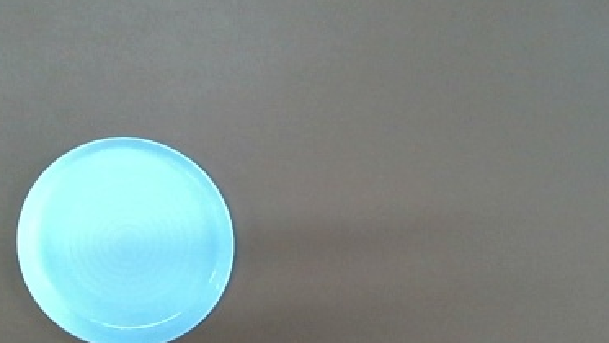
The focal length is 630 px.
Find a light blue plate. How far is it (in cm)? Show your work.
Pixel: (123, 232)
Edge pixels: (49, 167), (201, 320)
Size in the image = sqrt((201 - 49)**2 + (320 - 167)**2) = 216 px
Real size ~ 18.4 cm
Depth = focal length * real size / size in the image = 630 * 18.4 / 216 = 53.7 cm
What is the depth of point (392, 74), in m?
0.53
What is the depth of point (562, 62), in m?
0.54
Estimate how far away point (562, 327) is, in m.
0.59
